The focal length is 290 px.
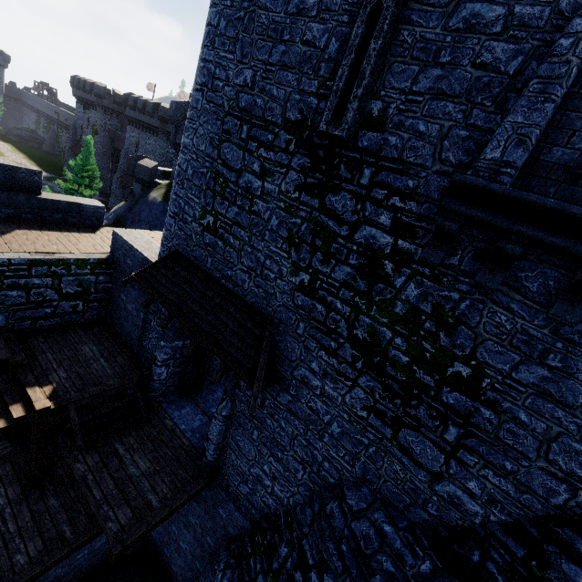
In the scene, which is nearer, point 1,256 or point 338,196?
point 338,196

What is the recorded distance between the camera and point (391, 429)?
19.0 ft

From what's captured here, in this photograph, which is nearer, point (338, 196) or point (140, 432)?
point (338, 196)

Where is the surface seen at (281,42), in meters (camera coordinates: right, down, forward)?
(-0.21, -5.47, 6.42)

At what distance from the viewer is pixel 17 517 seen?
27.2 ft

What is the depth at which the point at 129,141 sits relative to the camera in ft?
148

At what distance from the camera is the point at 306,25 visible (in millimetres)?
6051

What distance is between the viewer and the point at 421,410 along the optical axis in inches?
214

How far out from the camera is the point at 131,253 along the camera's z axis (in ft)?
35.0

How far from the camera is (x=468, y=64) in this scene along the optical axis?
14.9ft

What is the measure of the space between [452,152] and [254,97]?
479 cm

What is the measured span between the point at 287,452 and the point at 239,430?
1704 mm

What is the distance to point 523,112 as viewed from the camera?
13.4 ft

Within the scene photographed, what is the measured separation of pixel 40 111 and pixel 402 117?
100 meters

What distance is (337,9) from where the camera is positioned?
5653 millimetres

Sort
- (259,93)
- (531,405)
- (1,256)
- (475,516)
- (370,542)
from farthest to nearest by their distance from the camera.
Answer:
(1,256) → (259,93) → (370,542) → (475,516) → (531,405)

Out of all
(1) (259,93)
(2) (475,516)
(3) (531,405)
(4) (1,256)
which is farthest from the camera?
(4) (1,256)

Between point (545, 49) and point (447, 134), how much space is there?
144 centimetres

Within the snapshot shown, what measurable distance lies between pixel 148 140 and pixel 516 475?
51014mm

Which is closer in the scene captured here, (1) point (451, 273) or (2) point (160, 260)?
(1) point (451, 273)

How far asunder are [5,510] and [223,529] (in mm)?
6238

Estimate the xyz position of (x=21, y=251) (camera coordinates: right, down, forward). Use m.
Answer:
(-8.78, -1.29, 9.51)

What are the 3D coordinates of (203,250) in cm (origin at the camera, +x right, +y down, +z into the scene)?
(-255, -119, 855)
